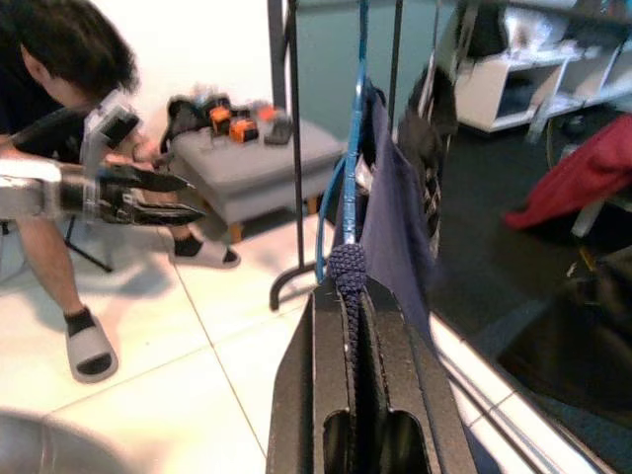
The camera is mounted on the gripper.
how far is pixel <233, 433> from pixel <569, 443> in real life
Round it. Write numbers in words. seventy-nine centimetres
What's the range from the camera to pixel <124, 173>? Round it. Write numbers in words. forty-three centimetres
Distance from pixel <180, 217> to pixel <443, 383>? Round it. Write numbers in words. forty-four centimetres
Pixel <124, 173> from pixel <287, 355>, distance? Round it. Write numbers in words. forty-one centimetres
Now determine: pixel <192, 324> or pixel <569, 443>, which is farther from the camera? pixel <192, 324>
